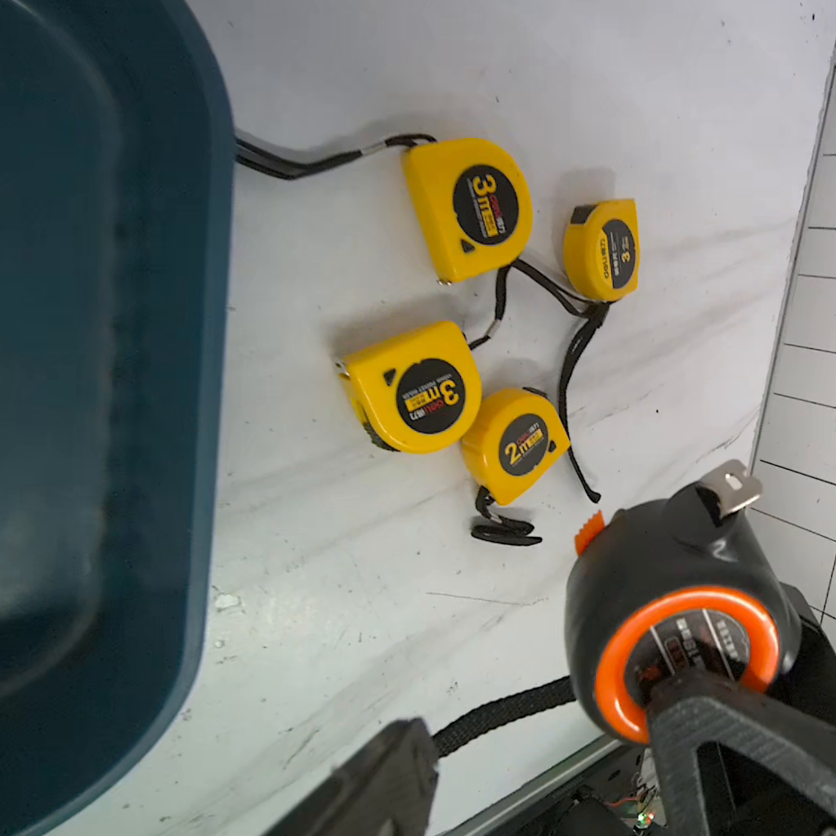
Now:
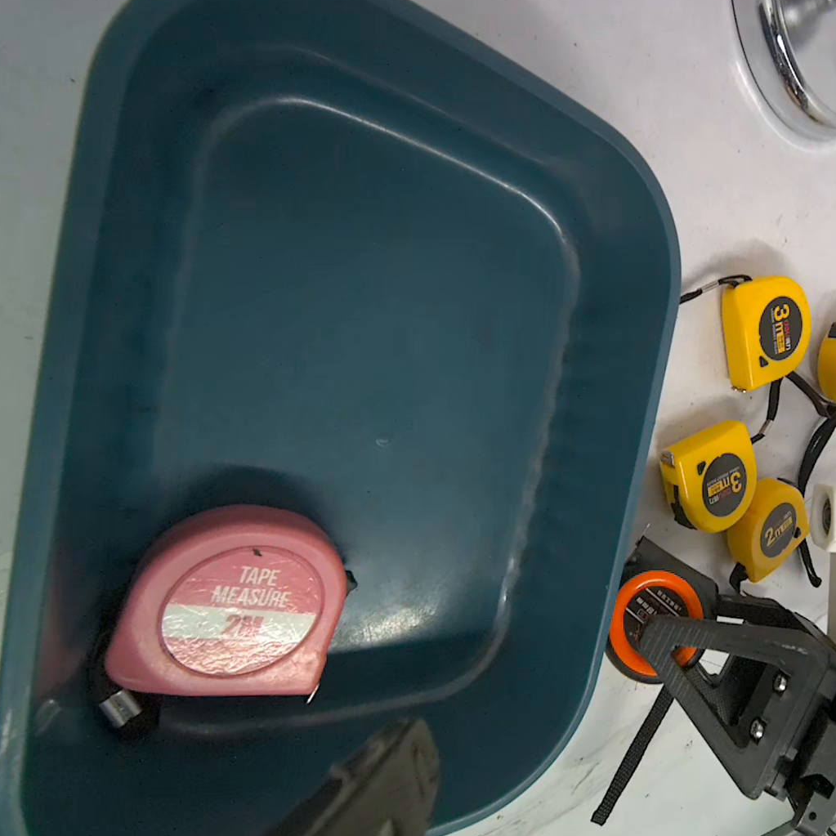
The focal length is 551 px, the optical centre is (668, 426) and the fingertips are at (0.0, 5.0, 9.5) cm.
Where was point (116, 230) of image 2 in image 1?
out of view
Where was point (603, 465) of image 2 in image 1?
[170, 371]
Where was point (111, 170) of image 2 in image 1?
out of view
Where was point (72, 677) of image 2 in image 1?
out of view
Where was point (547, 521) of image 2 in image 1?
[136, 457]
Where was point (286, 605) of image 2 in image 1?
out of view
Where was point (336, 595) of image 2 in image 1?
out of view
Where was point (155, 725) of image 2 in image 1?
out of view
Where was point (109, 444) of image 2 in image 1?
out of view
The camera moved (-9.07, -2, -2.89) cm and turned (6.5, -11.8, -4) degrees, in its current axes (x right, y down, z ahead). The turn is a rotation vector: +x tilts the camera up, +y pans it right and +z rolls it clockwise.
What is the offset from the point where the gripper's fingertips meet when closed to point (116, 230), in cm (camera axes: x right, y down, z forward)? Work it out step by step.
Match in image 1: out of view, so can't triangulate
Depth ≈ 14.0 cm
Right of the camera ≈ -14.1 cm
Down from the camera ≈ -4.7 cm
From the fingertips = (right, down, depth) - fingertips = (-14.1, -4.7, 14.0) - (0.0, 5.0, 9.5) = (-14.1, -9.7, 4.5) cm
Would the fingertips close on that exact spot? no
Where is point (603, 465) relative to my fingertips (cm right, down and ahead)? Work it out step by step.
Match in image 1: (170, 371)
Lens distortion: small
Corrected for the turn = (170, 371) rotated by (-6.5, 11.8, 4) degrees = (351, 411)
Disparity in x = 351 - 603 = -252 px
Pixels from centre = 351 - 668 = -317 px
Depth = (focal length * move right - pixels from centre * move ahead) / disparity = (551 * (-9.07) - (-317) * (-2.89)) / (-252) = (-4997.57 - 916.13) / (-252) = -5913.7 / (-252) = 23.5 cm
Right of the camera = (x - centre x) * depth / focal length = (603 - 668) * 23.5 / 551 = -2.8 cm
Down from the camera = (y - centre y) * depth / focal length = (465 - 426) * 23.5 / 551 = 1.7 cm
From the fingertips = (right, down, depth) - fingertips = (-2.8, 1.7, 23.5) - (0.0, 5.0, 9.5) = (-2.8, -3.3, 14.0) cm
Would the fingertips close on that exact spot? no
